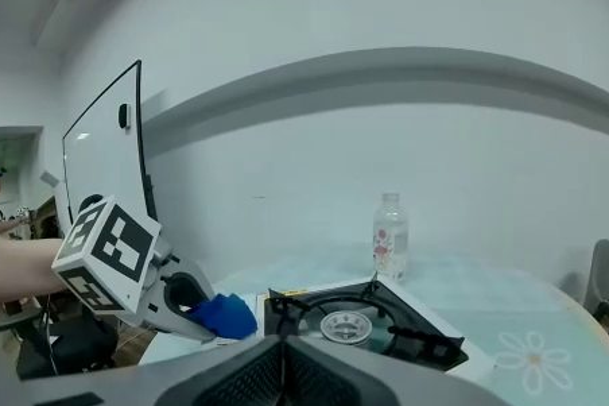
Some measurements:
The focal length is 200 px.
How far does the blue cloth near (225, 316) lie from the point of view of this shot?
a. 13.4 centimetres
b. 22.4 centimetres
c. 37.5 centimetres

b

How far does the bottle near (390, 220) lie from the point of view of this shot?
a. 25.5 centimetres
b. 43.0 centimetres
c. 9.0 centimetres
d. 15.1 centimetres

b

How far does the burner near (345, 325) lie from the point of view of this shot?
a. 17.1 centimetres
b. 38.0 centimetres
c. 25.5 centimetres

c

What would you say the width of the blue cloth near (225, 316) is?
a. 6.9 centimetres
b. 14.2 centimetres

a

